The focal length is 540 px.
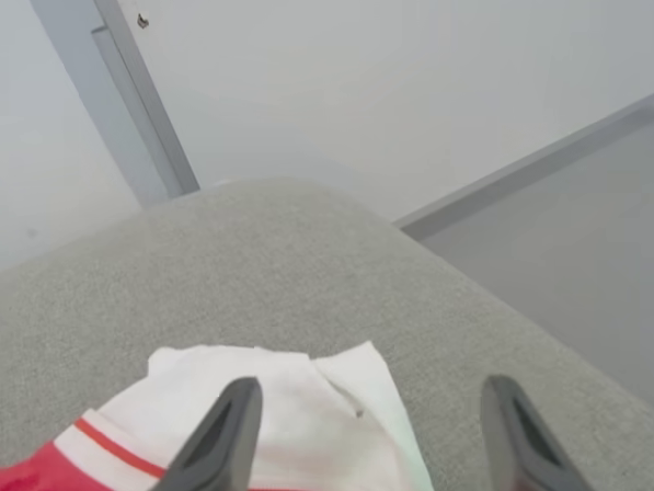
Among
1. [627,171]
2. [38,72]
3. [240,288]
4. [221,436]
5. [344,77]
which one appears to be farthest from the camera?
[627,171]

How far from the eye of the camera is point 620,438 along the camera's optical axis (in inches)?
7.72

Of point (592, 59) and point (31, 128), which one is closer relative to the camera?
point (31, 128)

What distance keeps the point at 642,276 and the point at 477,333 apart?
647 millimetres

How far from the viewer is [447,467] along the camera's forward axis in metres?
0.191

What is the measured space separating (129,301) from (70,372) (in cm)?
5.2

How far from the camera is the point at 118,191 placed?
1.800 ft

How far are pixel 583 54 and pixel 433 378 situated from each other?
794mm

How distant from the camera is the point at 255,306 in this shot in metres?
0.278

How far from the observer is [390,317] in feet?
0.863

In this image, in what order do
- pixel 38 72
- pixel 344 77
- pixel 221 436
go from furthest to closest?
pixel 344 77, pixel 38 72, pixel 221 436

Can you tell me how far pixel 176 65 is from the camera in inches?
22.47

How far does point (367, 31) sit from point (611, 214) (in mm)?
521

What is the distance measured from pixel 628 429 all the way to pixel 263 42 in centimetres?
52.9

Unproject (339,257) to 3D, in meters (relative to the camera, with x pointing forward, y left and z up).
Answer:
(0.312, -0.007, -0.007)

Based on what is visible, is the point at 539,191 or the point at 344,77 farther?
the point at 539,191

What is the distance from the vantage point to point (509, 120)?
83.6cm

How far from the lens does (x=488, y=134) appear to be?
826mm

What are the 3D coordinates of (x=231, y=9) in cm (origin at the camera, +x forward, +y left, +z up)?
(57.4, 9.5, 23.5)

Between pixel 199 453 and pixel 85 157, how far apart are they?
0.495 metres

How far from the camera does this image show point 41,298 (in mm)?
320

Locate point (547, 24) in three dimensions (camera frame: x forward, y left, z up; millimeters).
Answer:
(784, -312, 312)

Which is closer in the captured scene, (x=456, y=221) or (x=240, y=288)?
(x=240, y=288)
